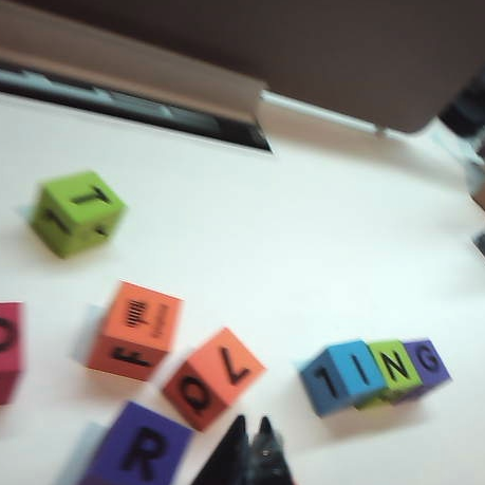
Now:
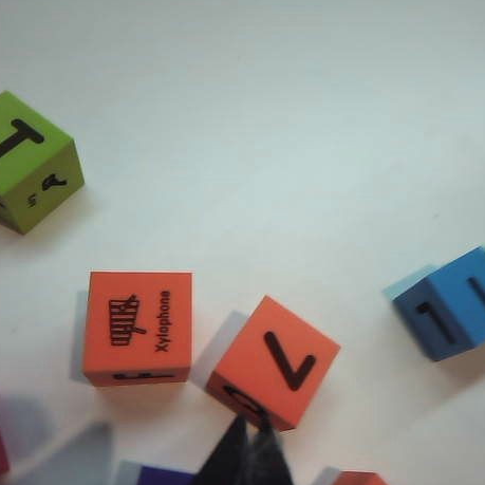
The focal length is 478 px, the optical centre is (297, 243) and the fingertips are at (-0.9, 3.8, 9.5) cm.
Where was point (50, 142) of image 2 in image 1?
[114, 205]
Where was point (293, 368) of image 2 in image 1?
[235, 372]
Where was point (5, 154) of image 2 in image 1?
[83, 202]
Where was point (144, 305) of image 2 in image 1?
[150, 309]
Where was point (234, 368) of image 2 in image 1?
[199, 361]
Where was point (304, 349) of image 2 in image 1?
[243, 363]
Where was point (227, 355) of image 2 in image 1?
[195, 354]
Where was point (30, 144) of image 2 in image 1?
[101, 202]
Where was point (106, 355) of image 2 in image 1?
[120, 329]
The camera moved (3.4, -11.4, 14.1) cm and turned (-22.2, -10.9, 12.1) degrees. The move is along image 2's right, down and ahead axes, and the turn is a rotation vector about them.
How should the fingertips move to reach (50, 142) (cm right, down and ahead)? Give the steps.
Same point in image 1: (114, 205)
Lens distortion: small
With the camera's turn undone = (114, 205) rotated by (22.2, 10.9, -12.1) degrees = (176, 45)
Disparity in x = 176 - 50 = 126 px
Pixels from centre = 176 - 297 = -121 px
Depth = (focal length * move right - pixels from centre * move ahead) / disparity = (478 * 3.4 - (-121) * 14.1) / 126 = (1625.2 - (-1706.1)) / 126 = 3331.3 / 126 = 26.4 cm
Right of the camera = (x - centre x) * depth / focal length = (50 - 297) * 26.4 / 478 = -13.6 cm
Down from the camera = (y - centre y) * depth / focal length = (142 - 243) * 26.4 / 478 = -5.6 cm
From the fingertips = (right, down, depth) - fingertips = (-13.6, -5.6, 26.4) - (-0.9, 3.8, 9.5) = (-12.7, -9.4, 16.9) cm
Between the fingers? no
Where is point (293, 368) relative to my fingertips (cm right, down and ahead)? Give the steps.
Same point in image 1: (235, 372)
Lens distortion: small
With the camera's turn undone = (235, 372) rotated by (22.2, 10.9, -12.1) degrees = (335, 184)
Disparity in y = 184 - 368 = -184 px
Pixels from centre = 184 - 243 = -59 px
Depth = (focal length * move down - pixels from centre * move ahead) / disparity = (478 * (-11.4) - (-59) * 14.1) / (-184) = (-5449.2 - (-831.9)) / (-184) = -4617.3 / (-184) = 25.1 cm
Right of the camera = (x - centre x) * depth / focal length = (293 - 297) * 25.1 / 478 = -0.2 cm
Down from the camera = (y - centre y) * depth / focal length = (368 - 243) * 25.1 / 478 = 6.6 cm
From the fingertips = (right, down, depth) - fingertips = (-0.2, 6.6, 25.1) - (-0.9, 3.8, 9.5) = (0.7, 2.8, 15.6) cm
Between the fingers? no
